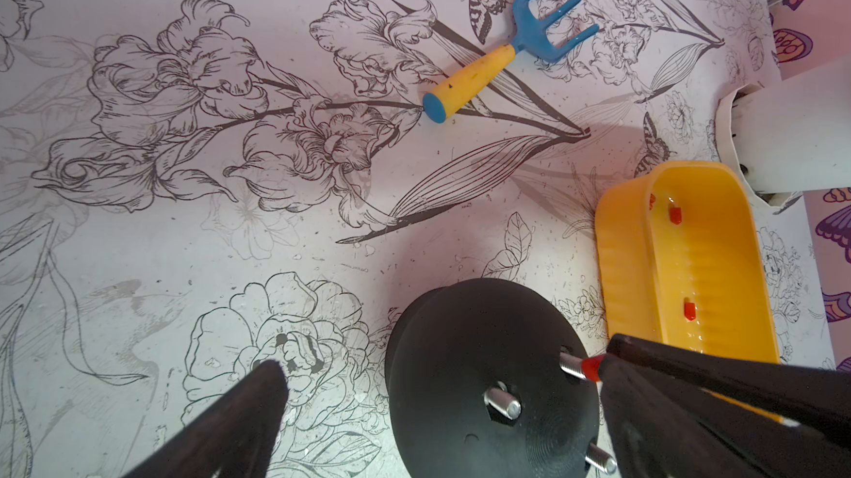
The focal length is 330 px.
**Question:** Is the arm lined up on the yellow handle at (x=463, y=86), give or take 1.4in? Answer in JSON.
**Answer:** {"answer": false}

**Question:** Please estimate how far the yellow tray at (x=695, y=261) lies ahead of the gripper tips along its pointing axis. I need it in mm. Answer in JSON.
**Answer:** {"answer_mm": 238}

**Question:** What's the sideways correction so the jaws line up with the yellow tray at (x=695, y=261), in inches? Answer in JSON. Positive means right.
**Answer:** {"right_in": 11.3}

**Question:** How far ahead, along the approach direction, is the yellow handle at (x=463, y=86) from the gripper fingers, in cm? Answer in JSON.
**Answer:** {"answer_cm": 20.9}

